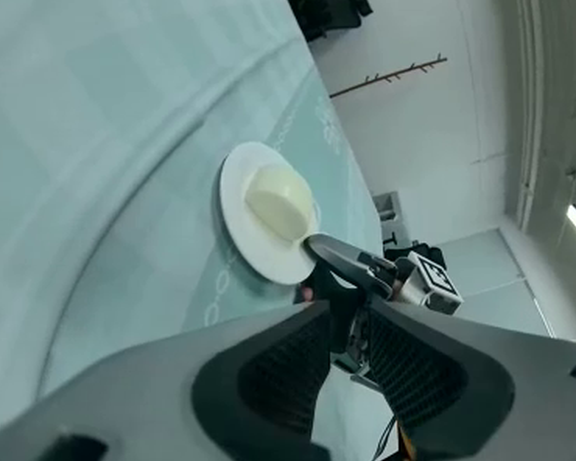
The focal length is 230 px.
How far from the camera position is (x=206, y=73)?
197 millimetres

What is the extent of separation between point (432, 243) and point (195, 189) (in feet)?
13.880

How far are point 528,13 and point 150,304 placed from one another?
9.876 feet

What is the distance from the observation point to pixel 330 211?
0.409m

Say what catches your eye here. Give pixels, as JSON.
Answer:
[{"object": "plate", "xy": [256, 226]}]

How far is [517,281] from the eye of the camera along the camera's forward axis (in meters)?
2.291

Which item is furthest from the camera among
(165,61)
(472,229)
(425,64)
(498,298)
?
(472,229)

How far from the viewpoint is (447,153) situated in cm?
248.9

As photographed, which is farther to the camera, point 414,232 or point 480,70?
point 414,232

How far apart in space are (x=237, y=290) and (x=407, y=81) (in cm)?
282.0

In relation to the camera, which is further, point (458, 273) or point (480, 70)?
point (458, 273)

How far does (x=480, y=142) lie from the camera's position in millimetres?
2254

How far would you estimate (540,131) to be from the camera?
5.013 ft

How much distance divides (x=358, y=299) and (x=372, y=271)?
35mm

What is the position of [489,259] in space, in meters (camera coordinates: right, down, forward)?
(2.915, 0.556, 2.722)

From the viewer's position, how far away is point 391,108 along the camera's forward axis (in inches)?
90.49

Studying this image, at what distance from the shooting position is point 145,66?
146 millimetres

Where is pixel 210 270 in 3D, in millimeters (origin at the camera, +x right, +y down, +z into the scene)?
(-56, 29, 176)
